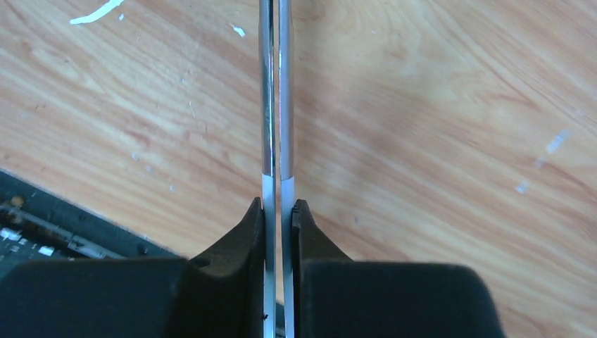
Is the point at (376, 257) nearer to the point the photo was taken from than the point at (62, 58)?
no

At what distance from the camera does the point at (323, 104) appear? (in inches)
6.6 in

From where this photo was taken, how far away is the point at (260, 142)? (in inches)
6.8 in

what is distance of the point at (374, 172) to the camera
(in inches)
7.1 in

In three-dimensional space, how far apart are the point at (376, 257) and the point at (323, 104)? (in inches)
4.1 in

I want to know how far the point at (533, 200) is from the camera. (in inches)
7.3 in

Tell me the distance between the camera and the point at (149, 242). (in inches)
7.6 in

